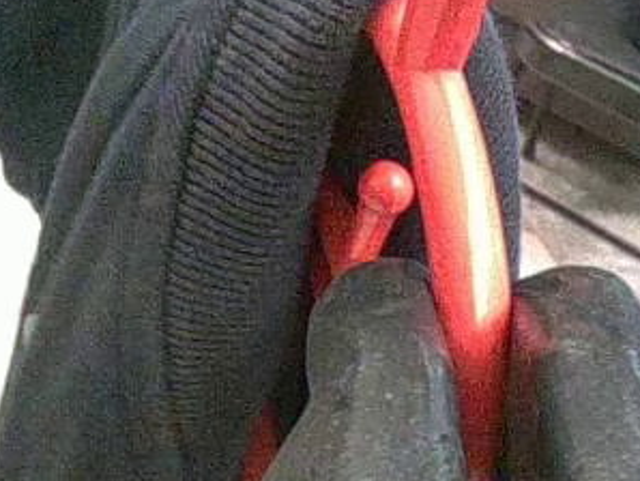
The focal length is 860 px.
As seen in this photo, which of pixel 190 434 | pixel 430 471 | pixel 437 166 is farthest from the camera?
pixel 190 434

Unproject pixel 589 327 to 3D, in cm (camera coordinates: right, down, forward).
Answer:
(2.5, 0.8, 7.6)

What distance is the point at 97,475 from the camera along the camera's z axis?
0.135 m

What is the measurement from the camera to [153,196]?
11.3cm

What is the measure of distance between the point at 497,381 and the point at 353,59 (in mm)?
45

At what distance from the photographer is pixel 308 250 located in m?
0.120

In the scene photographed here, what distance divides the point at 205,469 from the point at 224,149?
0.048 meters

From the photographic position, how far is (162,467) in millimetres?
126

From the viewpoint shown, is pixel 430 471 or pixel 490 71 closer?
pixel 430 471

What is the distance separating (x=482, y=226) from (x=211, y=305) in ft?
0.149

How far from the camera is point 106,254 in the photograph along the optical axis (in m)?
0.130

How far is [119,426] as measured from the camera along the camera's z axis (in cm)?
12.9

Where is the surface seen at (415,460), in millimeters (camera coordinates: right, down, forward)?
(7, 16, 63)

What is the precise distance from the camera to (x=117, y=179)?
129 mm

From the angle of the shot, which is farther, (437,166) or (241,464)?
(241,464)

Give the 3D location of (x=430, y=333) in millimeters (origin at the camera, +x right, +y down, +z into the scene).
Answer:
(11, 9, 80)

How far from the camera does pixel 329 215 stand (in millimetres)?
121

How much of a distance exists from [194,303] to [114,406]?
0.025m

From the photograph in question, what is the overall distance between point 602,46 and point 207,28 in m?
0.852

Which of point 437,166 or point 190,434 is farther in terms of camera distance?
point 190,434

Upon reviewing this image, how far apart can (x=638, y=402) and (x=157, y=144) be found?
0.227ft

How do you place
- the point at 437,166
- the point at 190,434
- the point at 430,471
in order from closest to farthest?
1. the point at 430,471
2. the point at 437,166
3. the point at 190,434

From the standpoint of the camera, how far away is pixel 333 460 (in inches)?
2.50
